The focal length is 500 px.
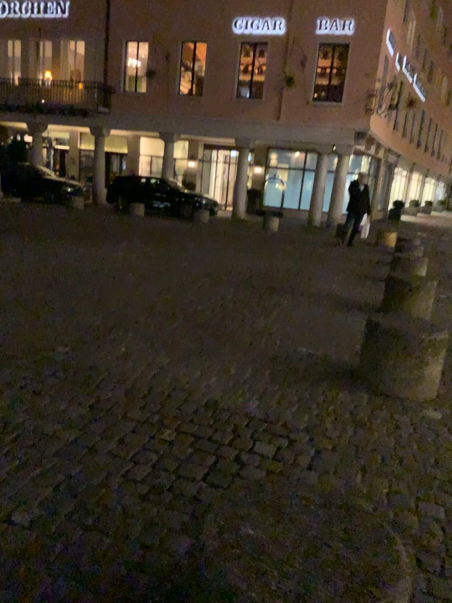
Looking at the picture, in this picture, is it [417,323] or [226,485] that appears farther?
[417,323]

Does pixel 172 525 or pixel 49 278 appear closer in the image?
pixel 172 525

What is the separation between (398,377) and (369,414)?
0.41 metres

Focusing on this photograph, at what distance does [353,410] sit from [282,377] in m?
0.50

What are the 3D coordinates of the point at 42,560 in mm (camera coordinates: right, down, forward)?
(-550, 799, 1514)

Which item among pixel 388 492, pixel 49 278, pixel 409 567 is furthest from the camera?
pixel 49 278

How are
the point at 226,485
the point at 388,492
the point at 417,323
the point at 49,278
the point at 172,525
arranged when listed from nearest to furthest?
the point at 226,485
the point at 172,525
the point at 388,492
the point at 417,323
the point at 49,278

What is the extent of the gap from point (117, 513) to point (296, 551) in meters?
0.84

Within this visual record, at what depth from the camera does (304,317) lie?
4.50 meters

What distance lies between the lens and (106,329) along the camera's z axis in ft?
11.8

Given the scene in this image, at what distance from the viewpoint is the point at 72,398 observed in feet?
8.36

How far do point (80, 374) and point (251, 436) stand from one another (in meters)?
1.07

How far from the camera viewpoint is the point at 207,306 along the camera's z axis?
4.62m

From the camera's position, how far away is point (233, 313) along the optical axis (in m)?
4.46

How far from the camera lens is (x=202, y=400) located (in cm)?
269

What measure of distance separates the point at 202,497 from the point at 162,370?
1706 mm

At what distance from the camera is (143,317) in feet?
13.2

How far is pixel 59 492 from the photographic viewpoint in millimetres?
1809

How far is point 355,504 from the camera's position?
51.7 inches

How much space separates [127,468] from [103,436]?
29 centimetres

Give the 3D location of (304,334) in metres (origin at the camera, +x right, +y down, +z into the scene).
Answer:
(0.63, 0.32, 4.05)

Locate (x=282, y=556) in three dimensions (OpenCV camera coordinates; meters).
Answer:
(0.12, 0.57, 1.09)

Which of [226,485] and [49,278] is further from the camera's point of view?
[49,278]
